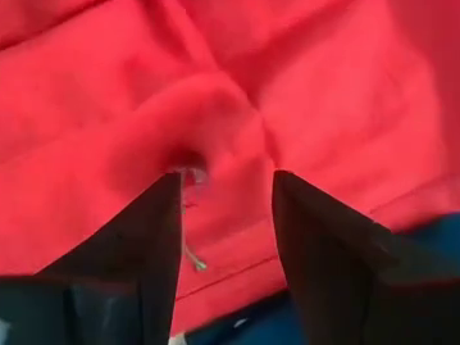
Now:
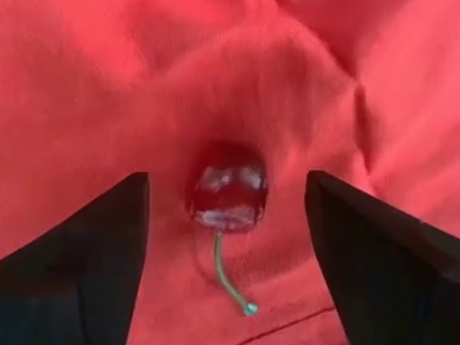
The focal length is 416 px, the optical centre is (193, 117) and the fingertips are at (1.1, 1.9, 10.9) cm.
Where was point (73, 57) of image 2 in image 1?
[86, 97]
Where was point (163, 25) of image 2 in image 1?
[141, 76]
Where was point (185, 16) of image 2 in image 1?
[155, 71]
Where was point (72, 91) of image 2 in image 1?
[84, 119]
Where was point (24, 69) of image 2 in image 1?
[55, 105]
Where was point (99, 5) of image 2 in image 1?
[102, 66]
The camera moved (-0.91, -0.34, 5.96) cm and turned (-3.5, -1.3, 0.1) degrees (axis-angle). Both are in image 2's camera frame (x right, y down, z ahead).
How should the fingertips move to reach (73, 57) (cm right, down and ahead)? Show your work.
Match in image 1: (86, 97)
Lens distortion: small
With the camera's turn undone = (86, 97) rotated by (3.5, 1.3, -0.1) degrees = (95, 72)
Shift in x = 95 - 73 = 22 px
Pixels from centre = 95 - 193 = -98 px
Depth = (focal length × move right - pixels from centre × move ahead) / shift = (416 × (-0.91) - (-98) × 5.96) / 22 = (-378.56 - (-584.08)) / 22 = 205.52 / 22 = 9.3 cm
Right of the camera = (x - centre x) × depth / focal length = (73 - 193) × 9.3 / 416 = -2.7 cm
Down from the camera = (y - centre y) × depth / focal length = (57 - 117) × 9.3 / 416 = -1.3 cm
Offset = (right, down, depth) - fingertips = (-2.7, -1.3, 9.3) - (1.1, 1.9, 10.9) = (-3.8, -3.2, -1.6) cm
Between the fingers? no
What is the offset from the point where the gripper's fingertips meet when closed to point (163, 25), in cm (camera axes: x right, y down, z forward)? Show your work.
Match in image 1: (141, 76)
Lens distortion: small
With the camera's turn undone = (141, 76) rotated by (3.5, 1.3, -0.1) degrees = (150, 50)
Shift in y = 50 - 25 = 25 px
Pixels from centre = 50 - 117 = -67 px
Depth = (focal length × move down - pixels from centre × move ahead) / shift = (416 × (-0.34) - (-67) × 5.96) / 25 = (-141.44 - (-399.32)) / 25 = 257.88 / 25 = 10.3 cm
Right of the camera = (x - centre x) × depth / focal length = (163 - 193) × 10.3 / 416 = -0.7 cm
Down from the camera = (y - centre y) × depth / focal length = (25 - 117) × 10.3 / 416 = -2.3 cm
Offset = (right, down, depth) - fingertips = (-0.7, -2.3, 10.3) - (1.1, 1.9, 10.9) = (-1.8, -4.2, -0.6) cm
Between the fingers? no
